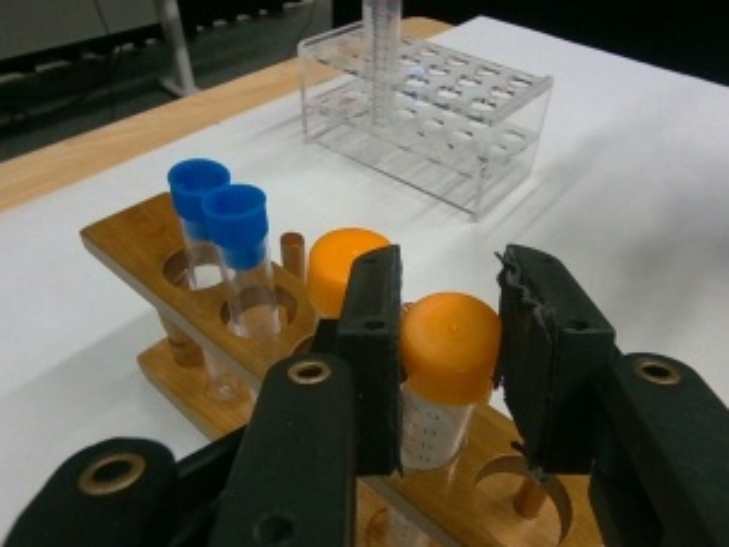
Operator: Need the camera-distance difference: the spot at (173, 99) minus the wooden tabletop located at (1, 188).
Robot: ~1451 millimeters
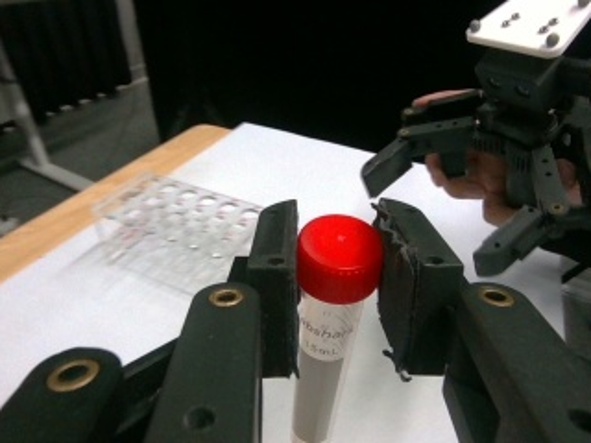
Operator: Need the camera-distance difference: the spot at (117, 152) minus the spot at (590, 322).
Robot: ~723 millimeters
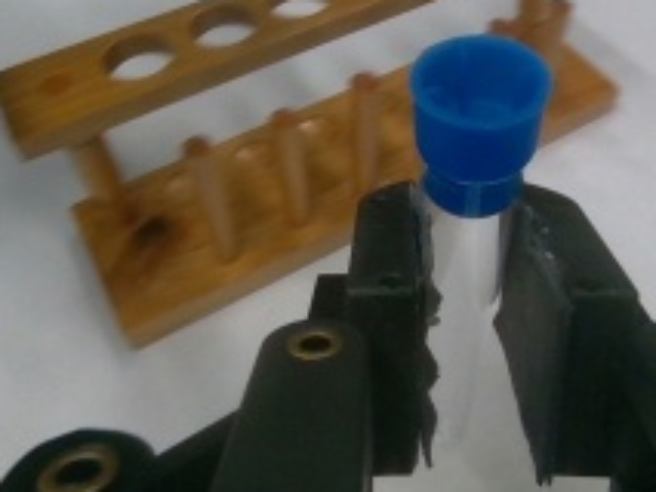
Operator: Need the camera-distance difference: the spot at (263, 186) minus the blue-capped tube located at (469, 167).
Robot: ~211 millimeters
